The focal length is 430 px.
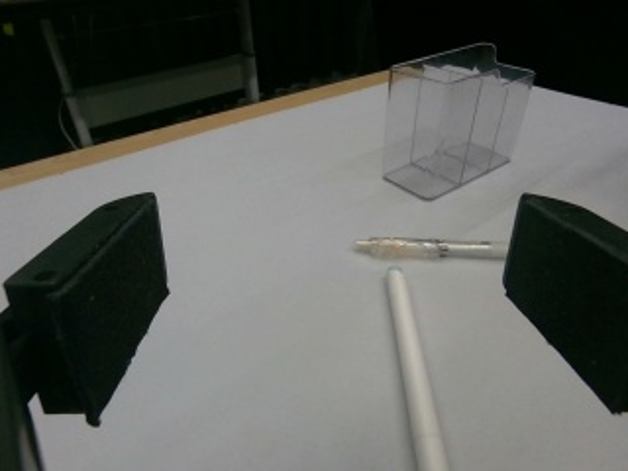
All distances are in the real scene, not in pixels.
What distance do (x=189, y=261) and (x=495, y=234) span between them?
0.23m

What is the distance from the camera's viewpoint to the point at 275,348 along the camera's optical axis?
0.802 ft

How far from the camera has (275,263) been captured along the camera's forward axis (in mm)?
306

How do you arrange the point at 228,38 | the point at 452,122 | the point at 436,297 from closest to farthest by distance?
the point at 436,297 < the point at 452,122 < the point at 228,38

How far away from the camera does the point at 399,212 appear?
1.168 feet

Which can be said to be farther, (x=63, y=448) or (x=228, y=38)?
(x=228, y=38)

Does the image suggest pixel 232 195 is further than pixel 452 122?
Yes

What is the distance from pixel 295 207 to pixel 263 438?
0.21m

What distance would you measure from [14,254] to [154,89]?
1615 millimetres

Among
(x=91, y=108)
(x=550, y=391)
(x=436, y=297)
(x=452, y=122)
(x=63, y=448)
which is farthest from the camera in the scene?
(x=91, y=108)

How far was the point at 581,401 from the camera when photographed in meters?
0.21

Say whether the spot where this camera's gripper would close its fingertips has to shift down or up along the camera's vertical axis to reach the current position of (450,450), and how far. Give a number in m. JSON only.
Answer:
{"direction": "down", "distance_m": 0.092}

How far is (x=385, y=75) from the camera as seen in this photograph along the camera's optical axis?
742 mm

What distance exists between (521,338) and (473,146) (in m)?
0.19

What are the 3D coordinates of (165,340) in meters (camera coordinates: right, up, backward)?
(-0.088, -0.062, -0.250)

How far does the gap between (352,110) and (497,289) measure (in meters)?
0.35

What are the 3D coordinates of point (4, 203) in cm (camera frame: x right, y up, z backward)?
(-28.9, 3.0, -38.7)

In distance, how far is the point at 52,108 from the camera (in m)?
1.60

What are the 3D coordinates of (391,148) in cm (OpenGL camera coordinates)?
(6.8, 7.7, -37.6)

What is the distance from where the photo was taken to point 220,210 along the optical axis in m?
0.36

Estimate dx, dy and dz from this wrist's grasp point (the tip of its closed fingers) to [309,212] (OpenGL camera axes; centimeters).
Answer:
(-1.2, 2.5, -24.7)

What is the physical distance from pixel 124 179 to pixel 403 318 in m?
0.31

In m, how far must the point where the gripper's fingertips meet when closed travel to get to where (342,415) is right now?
0.13

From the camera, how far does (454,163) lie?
1.208ft

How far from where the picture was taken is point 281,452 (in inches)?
7.68

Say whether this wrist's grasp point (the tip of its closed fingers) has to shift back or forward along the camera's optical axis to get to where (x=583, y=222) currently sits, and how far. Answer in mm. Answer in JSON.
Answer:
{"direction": "back", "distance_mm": 31}

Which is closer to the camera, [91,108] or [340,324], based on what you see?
[340,324]
